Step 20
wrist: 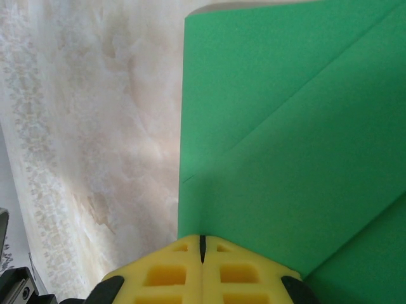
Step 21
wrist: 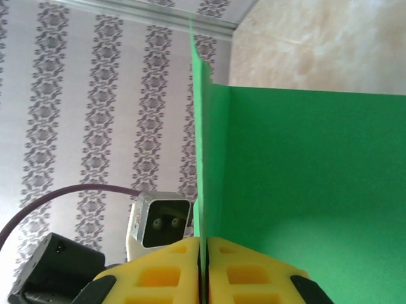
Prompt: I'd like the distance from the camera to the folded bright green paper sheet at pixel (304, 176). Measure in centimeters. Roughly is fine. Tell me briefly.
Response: It's about 13 centimeters away.

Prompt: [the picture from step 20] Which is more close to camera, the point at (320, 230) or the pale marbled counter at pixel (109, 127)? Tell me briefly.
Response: I'd say the point at (320, 230).

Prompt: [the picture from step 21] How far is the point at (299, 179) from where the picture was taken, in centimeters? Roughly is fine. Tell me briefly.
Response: 13 centimeters, roughly.

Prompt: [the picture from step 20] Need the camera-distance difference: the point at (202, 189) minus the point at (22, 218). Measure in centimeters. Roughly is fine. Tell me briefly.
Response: Looks like -53 centimeters.

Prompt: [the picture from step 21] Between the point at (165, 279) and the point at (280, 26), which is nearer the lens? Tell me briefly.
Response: Should be the point at (165, 279).

